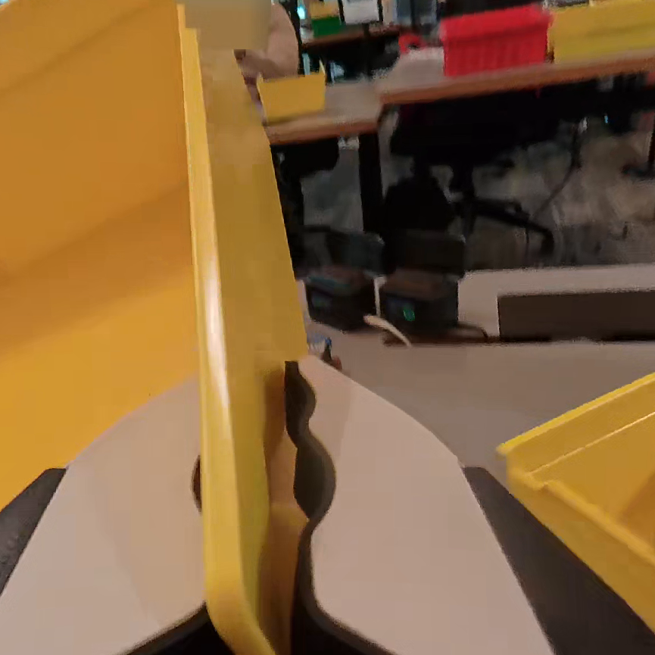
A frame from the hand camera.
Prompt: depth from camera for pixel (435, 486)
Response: 0.090 m

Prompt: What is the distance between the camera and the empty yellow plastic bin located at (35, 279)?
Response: 0.319 m

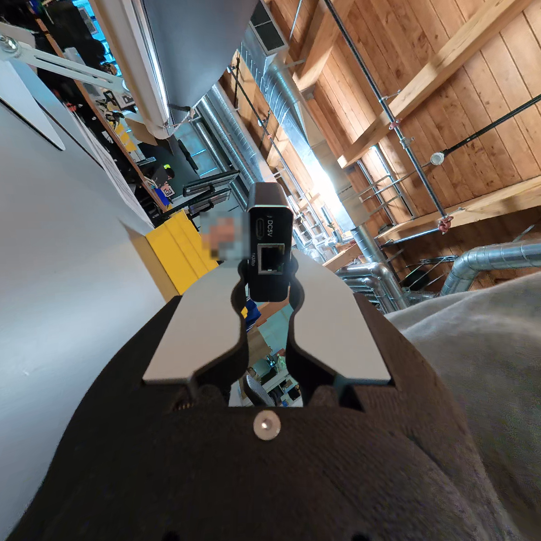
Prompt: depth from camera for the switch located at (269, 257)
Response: 0.114 m

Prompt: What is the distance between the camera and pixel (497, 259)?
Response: 1.762 m

